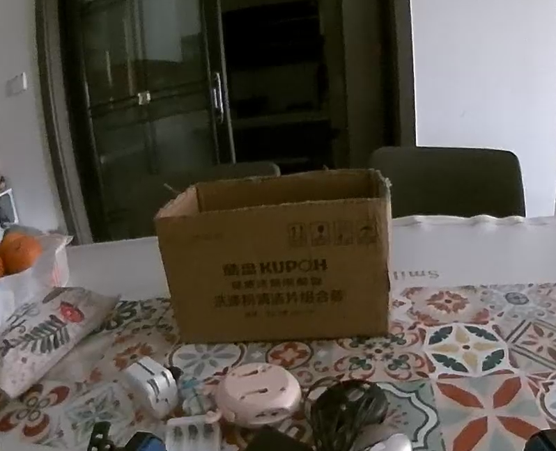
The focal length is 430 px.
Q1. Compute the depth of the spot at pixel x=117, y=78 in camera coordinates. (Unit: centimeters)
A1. Around 175.6 cm.

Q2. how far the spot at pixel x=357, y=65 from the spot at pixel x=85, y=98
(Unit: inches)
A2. Around 47.4 in.

